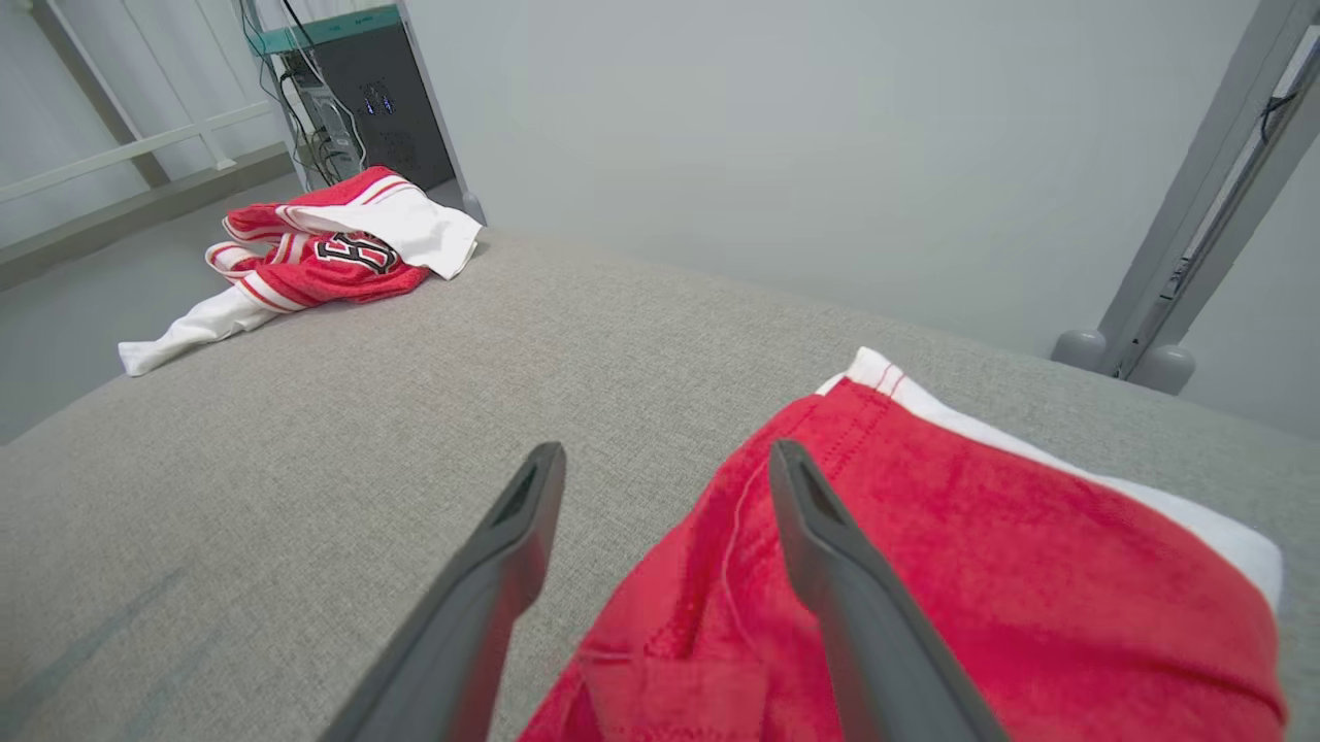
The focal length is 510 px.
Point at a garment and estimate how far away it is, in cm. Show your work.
Location: (351, 243)
Edge pixels: (273, 204), (305, 307)
Apparent size = sqrt((305 - 273)^2 + (307 - 204)^2) = 108 px
True size: about 7.8 cm
Depth = focal length * true size / apparent size = 510 * 7.8 / 108 = 36.8 cm
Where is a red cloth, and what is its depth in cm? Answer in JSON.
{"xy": [309, 269], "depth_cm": 36.0}
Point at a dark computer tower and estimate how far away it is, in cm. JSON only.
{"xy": [364, 60], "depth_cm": 141.9}
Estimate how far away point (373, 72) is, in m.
1.45
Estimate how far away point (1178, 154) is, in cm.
37.0
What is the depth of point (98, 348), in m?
1.24
